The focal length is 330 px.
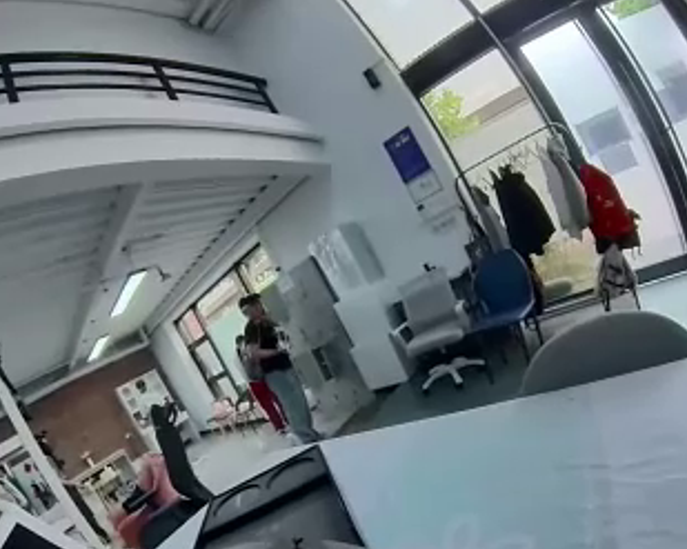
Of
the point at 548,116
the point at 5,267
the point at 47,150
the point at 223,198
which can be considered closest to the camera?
the point at 47,150

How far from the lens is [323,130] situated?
3715 mm

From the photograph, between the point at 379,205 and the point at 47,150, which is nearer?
the point at 47,150

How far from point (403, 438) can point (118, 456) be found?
5565 mm

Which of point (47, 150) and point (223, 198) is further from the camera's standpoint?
point (223, 198)

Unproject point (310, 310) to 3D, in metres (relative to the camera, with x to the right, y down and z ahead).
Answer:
(-0.365, 0.385, 3.700)

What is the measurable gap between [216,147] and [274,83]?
184.5cm

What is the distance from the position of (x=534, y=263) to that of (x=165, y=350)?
5.148 m

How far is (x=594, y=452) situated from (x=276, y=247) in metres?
4.204

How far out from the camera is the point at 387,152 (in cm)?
343.4

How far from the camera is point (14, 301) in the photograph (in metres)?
2.478

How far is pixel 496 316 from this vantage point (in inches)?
95.05

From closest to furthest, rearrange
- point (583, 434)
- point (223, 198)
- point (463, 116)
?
point (583, 434), point (463, 116), point (223, 198)

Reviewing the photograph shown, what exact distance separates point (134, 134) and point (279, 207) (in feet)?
7.346

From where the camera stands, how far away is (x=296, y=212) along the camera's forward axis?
13.414ft

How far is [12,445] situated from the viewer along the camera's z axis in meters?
0.893

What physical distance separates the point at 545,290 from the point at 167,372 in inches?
208.62

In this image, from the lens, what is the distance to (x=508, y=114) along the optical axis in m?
3.061

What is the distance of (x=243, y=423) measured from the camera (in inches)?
184.05

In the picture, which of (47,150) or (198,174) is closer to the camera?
(47,150)

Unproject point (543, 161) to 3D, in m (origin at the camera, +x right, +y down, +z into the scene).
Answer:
(1.558, -0.949, 2.562)

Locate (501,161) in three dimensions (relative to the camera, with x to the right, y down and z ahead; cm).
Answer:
(138.9, -104.6, 297.6)

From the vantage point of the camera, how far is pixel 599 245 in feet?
8.221
